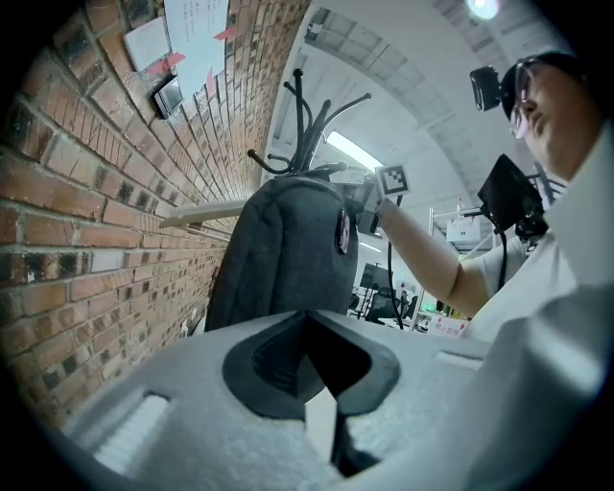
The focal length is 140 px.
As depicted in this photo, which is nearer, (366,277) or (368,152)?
(368,152)

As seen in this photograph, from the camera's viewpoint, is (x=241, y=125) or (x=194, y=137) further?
(x=241, y=125)

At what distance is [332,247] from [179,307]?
44.62 inches

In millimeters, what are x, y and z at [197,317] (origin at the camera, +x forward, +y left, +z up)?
(1166, 1110, -763)

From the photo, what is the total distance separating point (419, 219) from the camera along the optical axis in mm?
2949

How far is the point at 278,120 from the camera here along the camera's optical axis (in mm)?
1692

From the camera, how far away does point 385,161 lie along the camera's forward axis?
6.098 ft

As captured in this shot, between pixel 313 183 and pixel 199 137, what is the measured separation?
0.577m

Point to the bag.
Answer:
(289, 249)

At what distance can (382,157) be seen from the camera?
1810mm

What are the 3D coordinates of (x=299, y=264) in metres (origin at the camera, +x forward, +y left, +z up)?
(0.154, 0.007, -0.023)

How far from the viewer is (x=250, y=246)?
5.77 inches

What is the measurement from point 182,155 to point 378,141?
210.5 cm

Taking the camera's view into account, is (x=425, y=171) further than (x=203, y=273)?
Yes

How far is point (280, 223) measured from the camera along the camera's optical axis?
159 mm

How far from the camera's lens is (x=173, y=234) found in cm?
50.3

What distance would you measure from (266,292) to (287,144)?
8.795 feet

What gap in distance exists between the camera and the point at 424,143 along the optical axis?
125.2 centimetres
